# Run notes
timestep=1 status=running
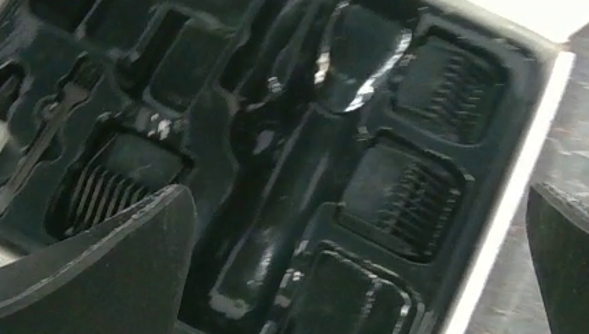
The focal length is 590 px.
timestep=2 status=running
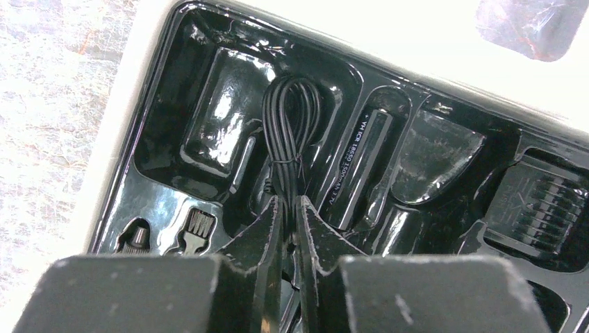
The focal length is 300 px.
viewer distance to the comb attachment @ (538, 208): 151mm
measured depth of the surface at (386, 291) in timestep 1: 268mm
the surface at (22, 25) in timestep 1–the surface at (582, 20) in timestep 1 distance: 270mm
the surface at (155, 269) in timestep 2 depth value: 33mm
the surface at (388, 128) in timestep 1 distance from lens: 283mm
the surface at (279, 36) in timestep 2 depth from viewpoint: 158mm
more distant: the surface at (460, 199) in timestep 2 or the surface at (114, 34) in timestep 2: the surface at (114, 34) in timestep 2
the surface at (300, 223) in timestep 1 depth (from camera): 287mm
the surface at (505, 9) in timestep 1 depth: 282mm
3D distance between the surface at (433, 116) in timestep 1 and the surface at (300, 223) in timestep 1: 82mm
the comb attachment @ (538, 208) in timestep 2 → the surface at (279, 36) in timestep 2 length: 160mm
